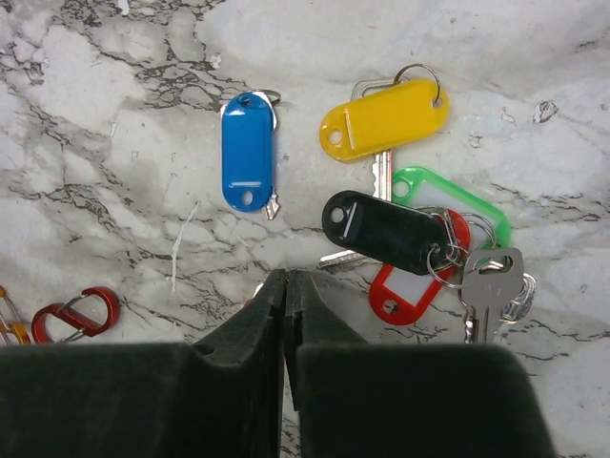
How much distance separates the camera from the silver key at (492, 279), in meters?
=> 0.129
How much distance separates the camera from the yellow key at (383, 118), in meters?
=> 0.139
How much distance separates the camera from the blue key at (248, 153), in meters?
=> 0.154
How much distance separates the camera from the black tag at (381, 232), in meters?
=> 0.138
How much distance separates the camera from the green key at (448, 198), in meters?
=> 0.138
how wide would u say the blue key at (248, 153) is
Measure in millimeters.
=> 23
